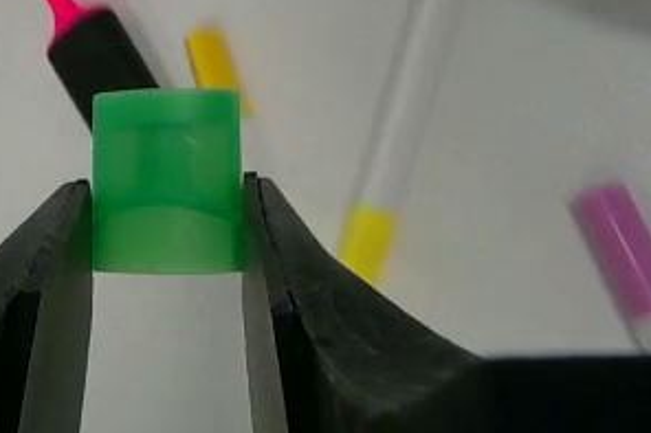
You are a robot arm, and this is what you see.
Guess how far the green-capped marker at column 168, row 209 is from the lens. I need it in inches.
roughly 5.5in

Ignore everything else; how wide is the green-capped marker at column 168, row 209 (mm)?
roughly 24mm

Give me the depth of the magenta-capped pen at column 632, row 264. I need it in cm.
roughly 19.6cm

